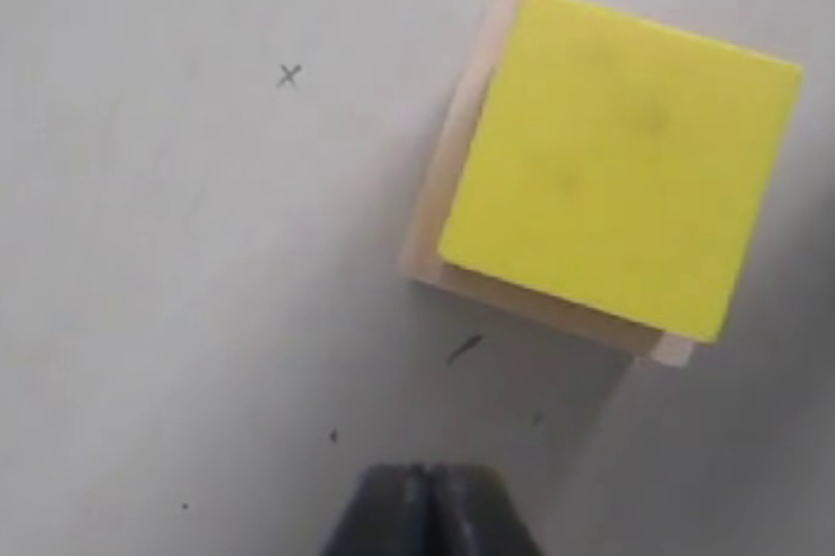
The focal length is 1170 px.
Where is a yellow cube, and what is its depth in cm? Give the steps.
Location: (614, 180)
Edges: (480, 119), (758, 207)
Span in the image = √((758 − 480)² + (207 − 119)²) = 292 px
Physical span ≈ 5.9 cm
Depth = focal length × physical span / span in the image = 1170 × 5.9 / 292 = 23.6 cm
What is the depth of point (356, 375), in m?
0.380
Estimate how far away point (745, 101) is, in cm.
23.8
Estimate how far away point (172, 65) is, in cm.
38.6
